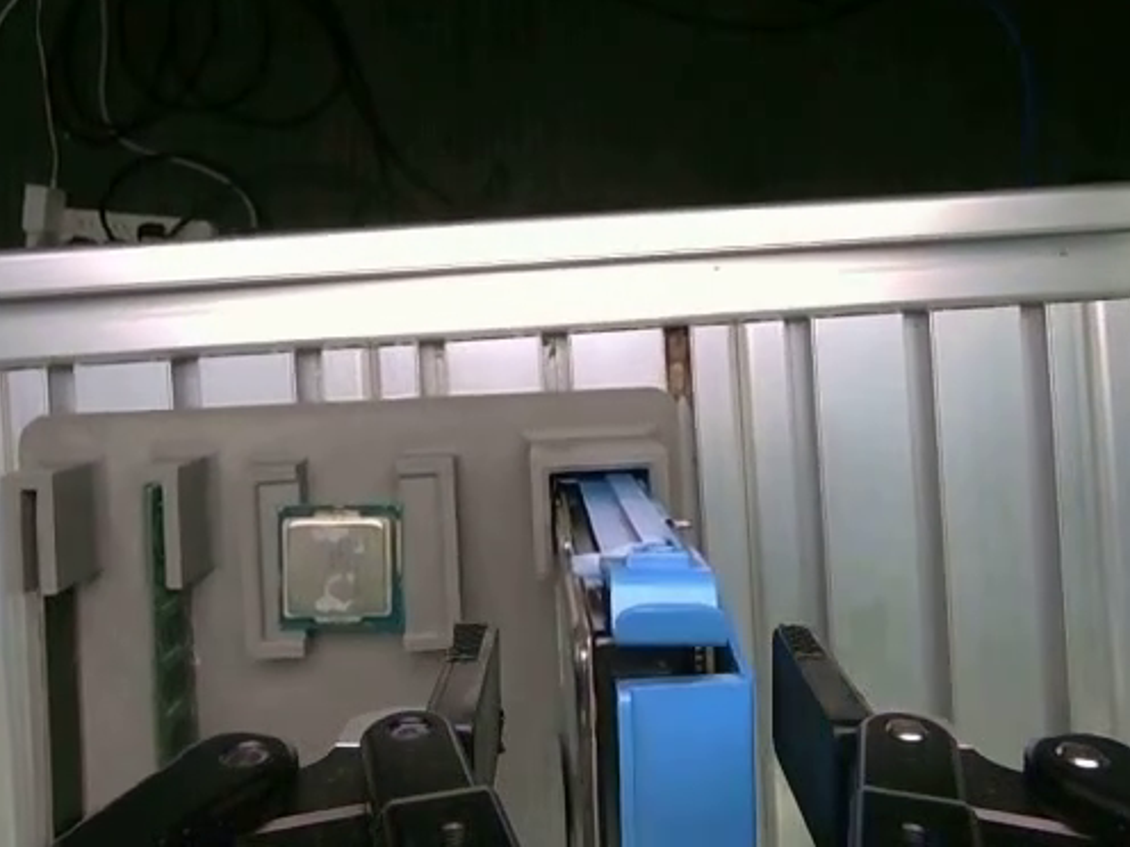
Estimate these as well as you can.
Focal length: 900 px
> If the disk at pixel (657, 586) and the chip at pixel (338, 565) were both pushed leftward across the camera's view, which of the disk at pixel (657, 586) or the chip at pixel (338, 565) would be in the lead?
The chip
> To decrease the gap between the chip at pixel (338, 565) and the disk at pixel (657, 586) by moving only the chip at pixel (338, 565), do I sweep it right or left in the image?
Right
> A rope from the camera is just long enough to reach the chip at pixel (338, 565). Would it reach the disk at pixel (657, 586) too?
Yes
